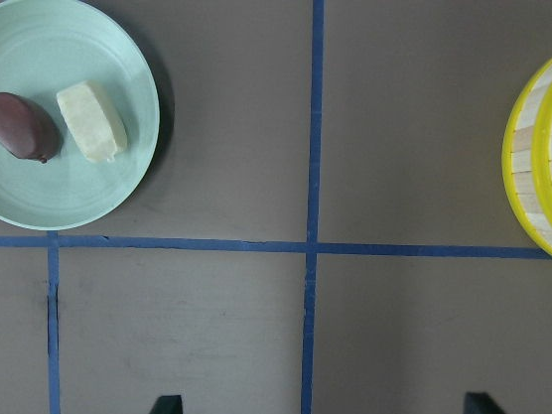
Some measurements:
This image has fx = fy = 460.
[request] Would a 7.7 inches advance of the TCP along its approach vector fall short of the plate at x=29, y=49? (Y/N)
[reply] Y.
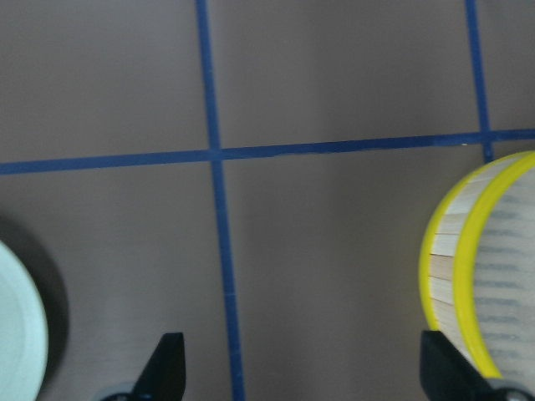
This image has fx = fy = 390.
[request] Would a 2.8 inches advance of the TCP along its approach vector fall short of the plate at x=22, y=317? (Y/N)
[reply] Y.
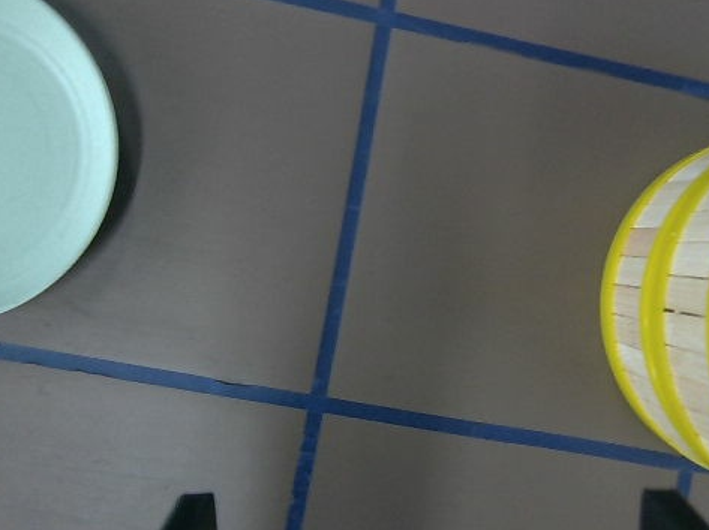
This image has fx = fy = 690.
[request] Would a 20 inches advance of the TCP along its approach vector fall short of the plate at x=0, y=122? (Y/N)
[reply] N.
